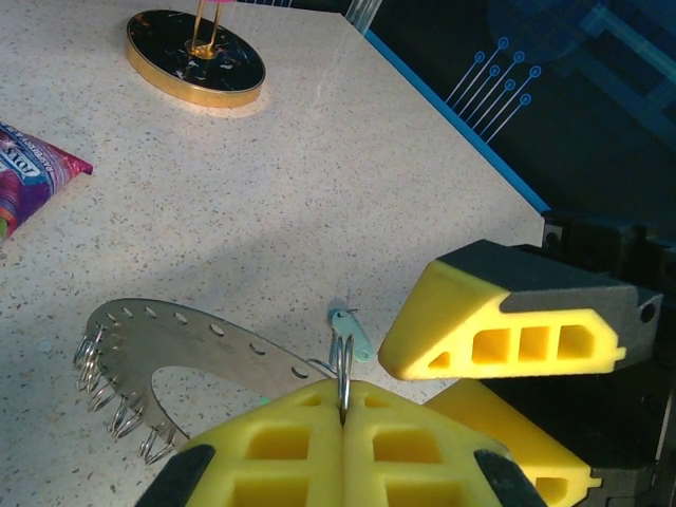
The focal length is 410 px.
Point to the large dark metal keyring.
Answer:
[180,337]

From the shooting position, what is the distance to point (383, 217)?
0.470m

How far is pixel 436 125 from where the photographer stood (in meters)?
0.677

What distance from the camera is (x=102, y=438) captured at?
0.234m

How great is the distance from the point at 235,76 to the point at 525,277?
448 mm

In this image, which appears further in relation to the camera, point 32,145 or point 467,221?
point 467,221

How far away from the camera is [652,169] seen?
590 millimetres

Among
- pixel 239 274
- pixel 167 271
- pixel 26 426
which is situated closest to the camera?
pixel 26 426

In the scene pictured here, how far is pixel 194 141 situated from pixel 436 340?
37.0 cm

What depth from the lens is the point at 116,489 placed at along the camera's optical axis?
223 mm

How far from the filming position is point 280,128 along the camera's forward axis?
484mm

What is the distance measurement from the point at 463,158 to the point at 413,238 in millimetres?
245

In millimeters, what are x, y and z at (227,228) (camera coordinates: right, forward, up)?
(-97, 363, 21)

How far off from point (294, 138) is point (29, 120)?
9.96 inches

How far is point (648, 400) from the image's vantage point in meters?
0.125

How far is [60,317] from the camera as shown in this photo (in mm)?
262

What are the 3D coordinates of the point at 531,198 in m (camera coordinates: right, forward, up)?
(0.328, 0.693, 0.093)

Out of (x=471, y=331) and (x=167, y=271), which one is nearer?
(x=471, y=331)
